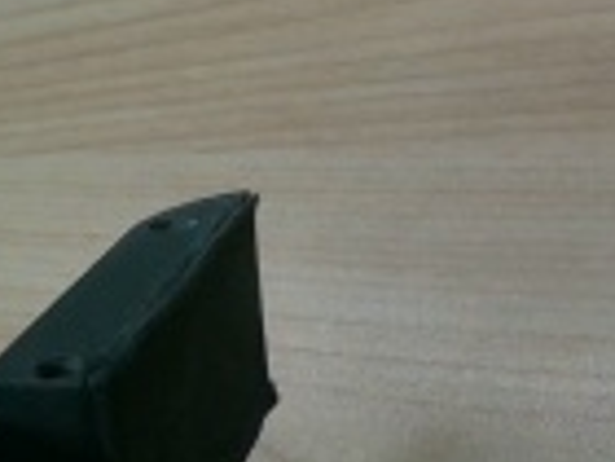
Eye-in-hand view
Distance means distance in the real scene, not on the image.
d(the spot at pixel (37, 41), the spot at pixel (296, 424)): 10 cm.
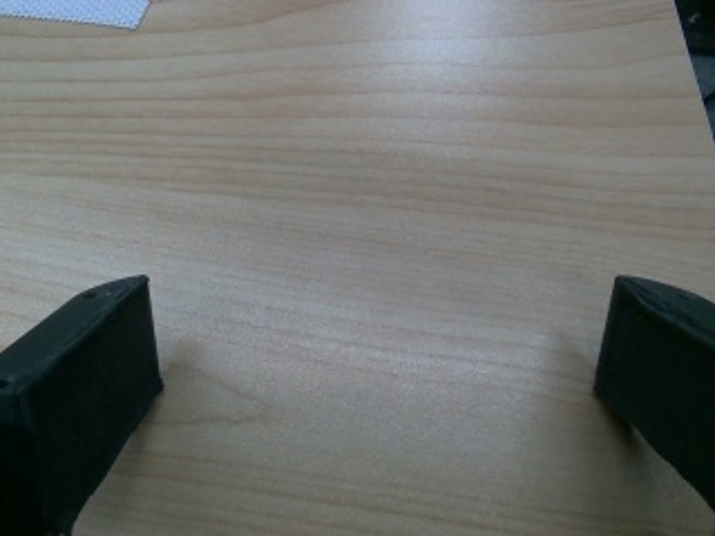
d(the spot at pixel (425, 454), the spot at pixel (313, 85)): 10 cm.
